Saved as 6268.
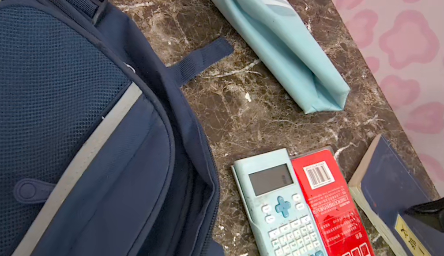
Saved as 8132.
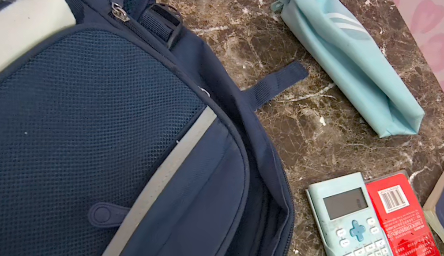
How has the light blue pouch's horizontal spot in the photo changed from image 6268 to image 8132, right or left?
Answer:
Right
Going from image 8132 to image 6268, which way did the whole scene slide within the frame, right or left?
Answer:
Left
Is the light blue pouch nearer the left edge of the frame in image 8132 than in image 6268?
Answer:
No
